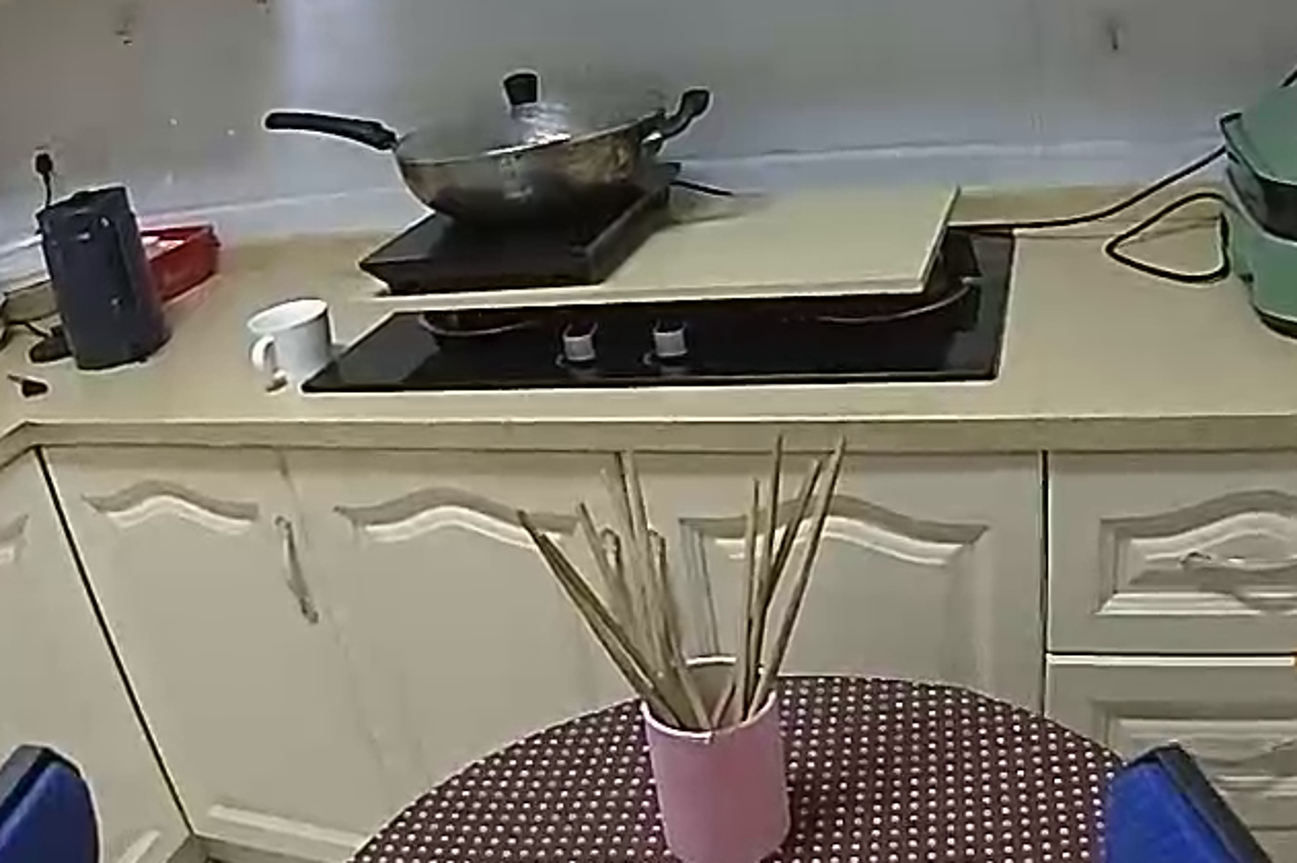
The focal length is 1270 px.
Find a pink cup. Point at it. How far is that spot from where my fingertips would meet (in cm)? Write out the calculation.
Where the fingertips would meet: pixel (608, 756), depth ≈ 12.9 cm
Pink cup: pixel (720, 777), depth ≈ 70.3 cm
Ahead = object depth − fingertip depth = 70.3 − 12.9 = 57.4 cm
Right of the fingertips ≈ 6.9 cm
Down from the fingertips ≈ 17.6 cm
Straight-line distance = √(ahead² + right² + down²) = √(57.4² + 6.9² + 17.6²) = 60.4 cm
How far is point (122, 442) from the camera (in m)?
1.437
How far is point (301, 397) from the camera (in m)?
1.371
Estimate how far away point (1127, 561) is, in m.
1.064
